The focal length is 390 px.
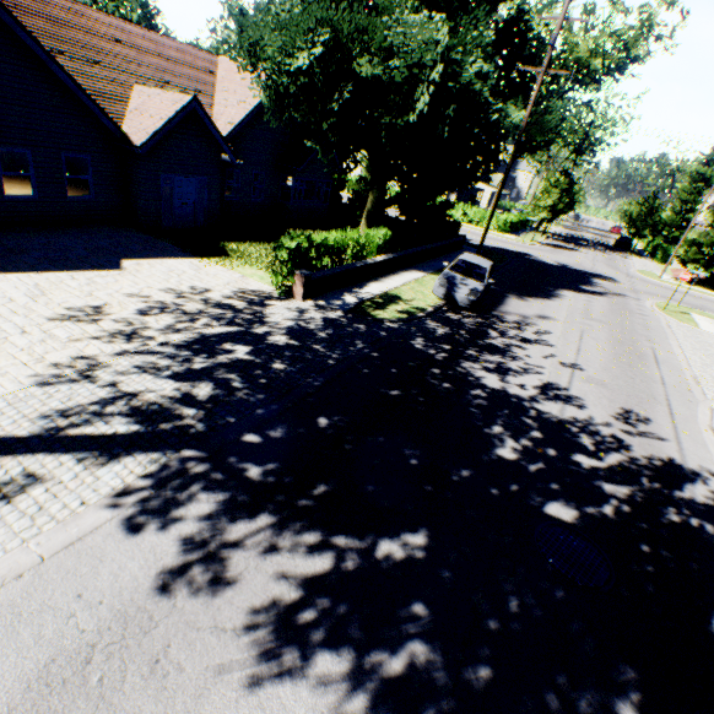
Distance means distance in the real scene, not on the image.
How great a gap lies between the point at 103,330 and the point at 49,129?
9991 mm

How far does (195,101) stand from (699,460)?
67.9ft

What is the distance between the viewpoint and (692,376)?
579 inches

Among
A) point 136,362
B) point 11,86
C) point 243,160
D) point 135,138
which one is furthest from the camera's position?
point 243,160

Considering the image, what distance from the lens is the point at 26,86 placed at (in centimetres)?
1268

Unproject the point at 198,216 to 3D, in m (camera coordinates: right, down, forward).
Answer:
(-8.37, -7.35, 20.50)

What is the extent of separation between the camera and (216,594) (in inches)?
175

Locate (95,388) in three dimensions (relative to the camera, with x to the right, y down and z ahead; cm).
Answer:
(-486, 59, 711)

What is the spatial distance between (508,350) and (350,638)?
35.4 feet

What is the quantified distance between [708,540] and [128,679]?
30.1ft

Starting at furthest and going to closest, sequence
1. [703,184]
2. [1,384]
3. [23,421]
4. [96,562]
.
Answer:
[703,184]
[1,384]
[23,421]
[96,562]

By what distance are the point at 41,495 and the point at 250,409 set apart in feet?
11.1

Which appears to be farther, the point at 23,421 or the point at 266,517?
the point at 23,421

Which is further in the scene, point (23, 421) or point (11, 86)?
point (11, 86)

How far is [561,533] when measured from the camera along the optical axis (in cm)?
651

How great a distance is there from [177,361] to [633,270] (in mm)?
42633

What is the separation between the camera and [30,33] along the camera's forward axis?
11.9m

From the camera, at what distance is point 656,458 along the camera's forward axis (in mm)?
9235

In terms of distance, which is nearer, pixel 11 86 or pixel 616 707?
pixel 616 707

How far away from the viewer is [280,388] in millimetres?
8359

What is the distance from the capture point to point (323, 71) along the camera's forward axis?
14838mm

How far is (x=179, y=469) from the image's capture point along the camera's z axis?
5.91 metres

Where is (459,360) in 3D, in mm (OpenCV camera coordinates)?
(3001, 104, 11684)
